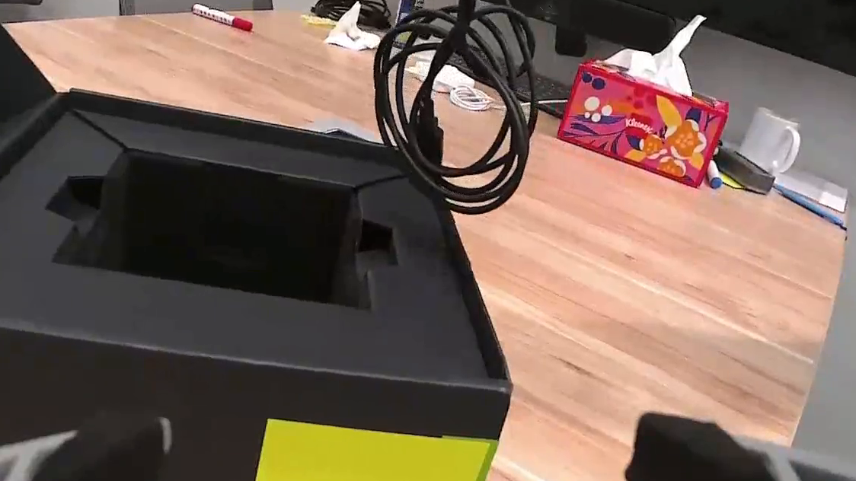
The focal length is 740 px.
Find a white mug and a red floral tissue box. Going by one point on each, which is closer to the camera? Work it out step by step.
White mug: pixel (774, 143), depth ≈ 123.6 cm
Red floral tissue box: pixel (638, 122), depth ≈ 109.6 cm
Comparison: 109.6 < 123.6
Answer: red floral tissue box
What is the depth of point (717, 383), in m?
0.588
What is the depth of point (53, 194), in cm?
31.0
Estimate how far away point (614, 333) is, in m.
0.623
